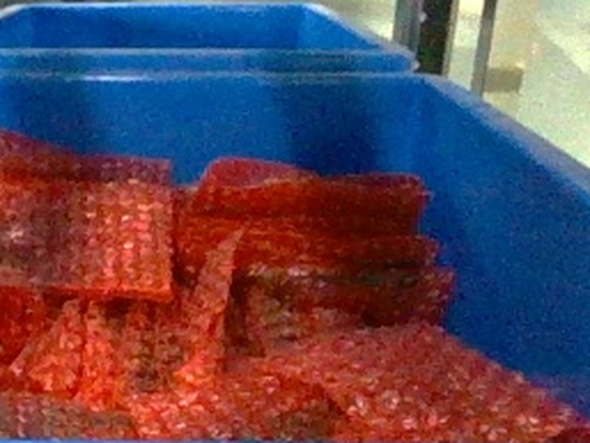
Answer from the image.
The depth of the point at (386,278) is 21 in.
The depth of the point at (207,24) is 42 in.
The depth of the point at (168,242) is 19 in.
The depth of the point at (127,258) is 18 in.
